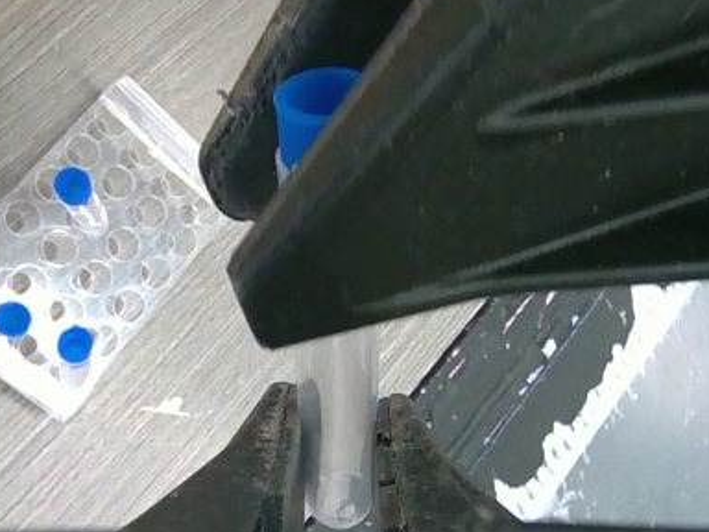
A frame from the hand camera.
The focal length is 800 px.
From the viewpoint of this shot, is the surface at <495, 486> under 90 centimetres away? Yep.
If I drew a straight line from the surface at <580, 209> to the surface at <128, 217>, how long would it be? It comes to 30.4 centimetres.
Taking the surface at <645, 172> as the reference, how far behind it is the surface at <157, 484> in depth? By about 29.0 centimetres.
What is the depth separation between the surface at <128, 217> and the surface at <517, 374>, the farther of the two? Just about 13.8 centimetres.
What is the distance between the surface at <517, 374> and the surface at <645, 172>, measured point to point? Best guess: 42.7 centimetres.
